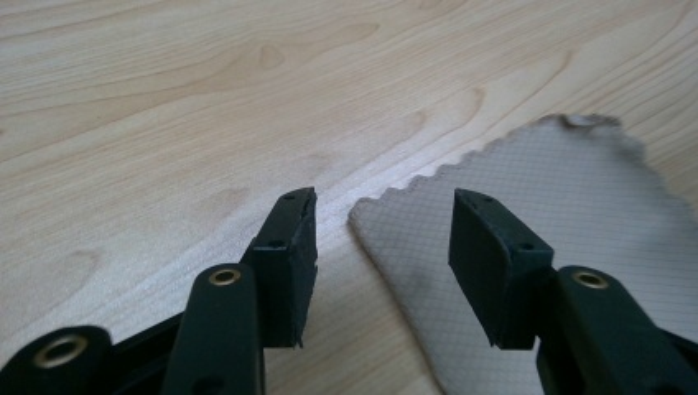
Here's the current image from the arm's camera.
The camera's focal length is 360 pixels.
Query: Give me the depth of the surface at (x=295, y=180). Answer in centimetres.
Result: Estimated at 13 centimetres.
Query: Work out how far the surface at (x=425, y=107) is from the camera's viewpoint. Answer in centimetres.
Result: It's 16 centimetres away.
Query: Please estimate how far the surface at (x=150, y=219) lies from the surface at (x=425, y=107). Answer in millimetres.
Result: They're about 118 millimetres apart.
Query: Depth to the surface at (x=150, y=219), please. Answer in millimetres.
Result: The depth is 121 millimetres.
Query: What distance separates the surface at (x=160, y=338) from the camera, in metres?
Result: Somewhere near 0.06 metres.
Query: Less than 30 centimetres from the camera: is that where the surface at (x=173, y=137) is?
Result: Yes.
